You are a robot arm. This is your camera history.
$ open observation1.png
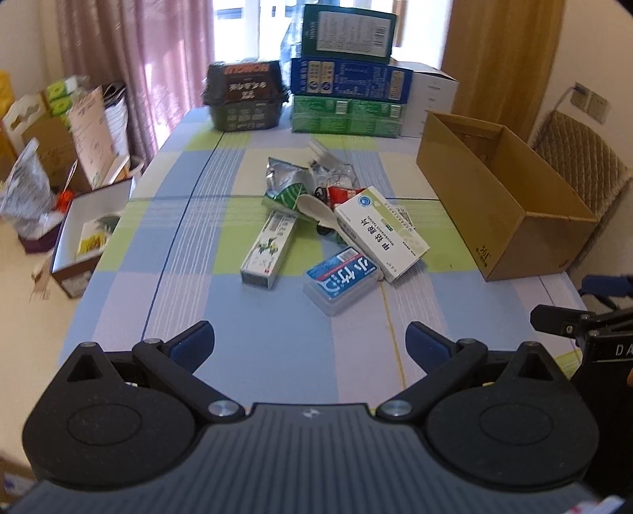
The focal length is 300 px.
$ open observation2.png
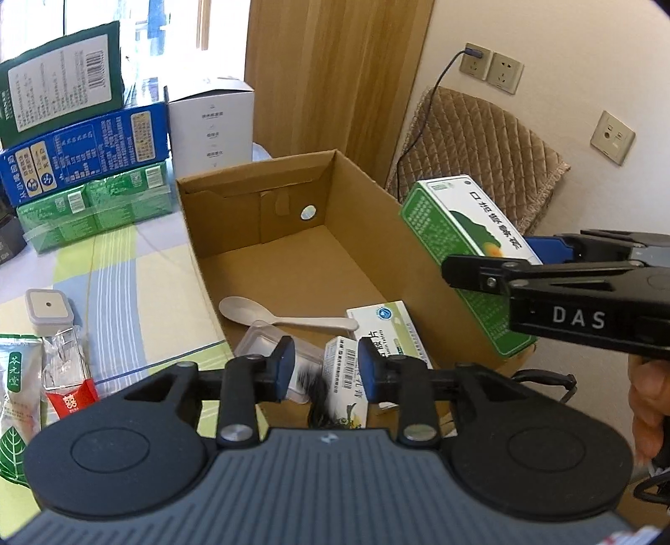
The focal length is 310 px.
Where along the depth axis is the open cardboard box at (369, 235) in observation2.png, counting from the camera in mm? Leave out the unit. 384
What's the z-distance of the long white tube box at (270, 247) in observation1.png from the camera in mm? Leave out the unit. 365
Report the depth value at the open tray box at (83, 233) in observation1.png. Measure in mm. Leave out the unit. 745
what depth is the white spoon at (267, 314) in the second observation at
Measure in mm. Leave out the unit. 341
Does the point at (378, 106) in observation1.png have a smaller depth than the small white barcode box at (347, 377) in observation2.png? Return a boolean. False
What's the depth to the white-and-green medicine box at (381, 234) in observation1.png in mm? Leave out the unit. 368
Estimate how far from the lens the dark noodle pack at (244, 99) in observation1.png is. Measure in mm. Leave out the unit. 579
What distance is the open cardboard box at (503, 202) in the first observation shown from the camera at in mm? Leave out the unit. 327
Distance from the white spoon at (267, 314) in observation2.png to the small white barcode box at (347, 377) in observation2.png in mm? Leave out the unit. 122
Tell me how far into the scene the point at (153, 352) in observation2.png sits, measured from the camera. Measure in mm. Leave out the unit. 296
